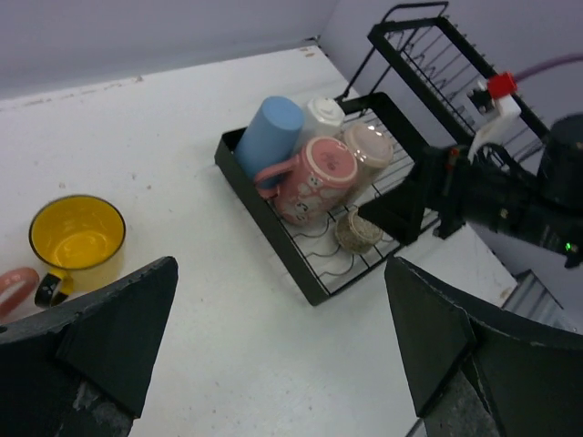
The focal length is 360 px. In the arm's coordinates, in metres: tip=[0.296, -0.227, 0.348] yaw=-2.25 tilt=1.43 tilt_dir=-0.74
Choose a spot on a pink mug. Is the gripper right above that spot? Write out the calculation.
Pink mug: pixel (322, 170)
Going straight down, the gripper lands at: (181, 390)
Offset right in the picture: about 0.119 m
Offset up in the picture: about 0.245 m
Picture right, in the arm's axes = (cos(yaw), sin(yaw)) = (cos(-2.25), sin(-2.25)) = (-0.628, -0.778)
Picture up, in the arm's axes = (-sin(yaw), cos(yaw)) = (0.778, -0.628)
Move = offset right * picture right + offset up * picture up = 0.119 * (-0.628, -0.778) + 0.245 * (0.778, -0.628) = (0.116, -0.246) m
Target = tip + move = (0.296, -0.227) + (0.116, -0.246) = (0.412, -0.473) m
Distance to move = sqrt(0.116^2 + (-0.246)^2) = 0.272 m
Lined up (within 0.02 m)? 0.272 >= 0.02, so no
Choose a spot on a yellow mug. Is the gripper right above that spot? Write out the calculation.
Yellow mug: pixel (77, 232)
Going straight down, the gripper lands at: (181, 390)
Offset right in the picture: about -0.152 m
Offset up in the picture: about 0.159 m
Picture right, in the arm's axes = (cos(yaw), sin(yaw)) = (cos(-2.25), sin(-2.25)) = (-0.628, -0.778)
Picture up, in the arm's axes = (-sin(yaw), cos(yaw)) = (0.778, -0.628)
Move = offset right * picture right + offset up * picture up = -0.152 * (-0.628, -0.778) + 0.159 * (0.778, -0.628) = (0.219, 0.018) m
Target = tip + move = (0.296, -0.227) + (0.219, 0.018) = (0.515, -0.209) m
Distance to move = sqrt(0.219^2 + 0.018^2) = 0.220 m
Lined up (within 0.02 m)? 0.220 >= 0.02, so no
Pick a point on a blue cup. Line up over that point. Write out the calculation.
Blue cup: pixel (268, 141)
Going straight down, the gripper lands at: (181, 390)
Offset right in the picture: about 0.049 m
Offset up in the picture: about 0.288 m
Picture right, in the arm's axes = (cos(yaw), sin(yaw)) = (cos(-2.25), sin(-2.25)) = (-0.628, -0.778)
Picture up, in the arm's axes = (-sin(yaw), cos(yaw)) = (0.778, -0.628)
Move = offset right * picture right + offset up * picture up = 0.049 * (-0.628, -0.778) + 0.288 * (0.778, -0.628) = (0.193, -0.219) m
Target = tip + move = (0.296, -0.227) + (0.193, -0.219) = (0.489, -0.446) m
Distance to move = sqrt(0.193^2 + (-0.219)^2) = 0.292 m
Lined up already (within 0.02 m)? 0.292 >= 0.02, so no
